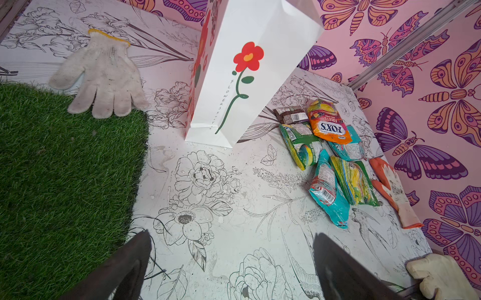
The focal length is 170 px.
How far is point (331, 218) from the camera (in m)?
0.41
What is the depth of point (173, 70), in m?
0.43
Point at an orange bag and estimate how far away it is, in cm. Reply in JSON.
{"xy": [328, 125], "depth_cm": 52.4}
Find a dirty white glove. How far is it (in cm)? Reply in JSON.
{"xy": [111, 84], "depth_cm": 33.5}
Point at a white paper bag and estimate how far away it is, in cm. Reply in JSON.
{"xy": [258, 36], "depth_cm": 19.0}
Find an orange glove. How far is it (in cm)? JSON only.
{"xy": [389, 189], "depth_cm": 55.7}
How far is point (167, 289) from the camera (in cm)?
24.9
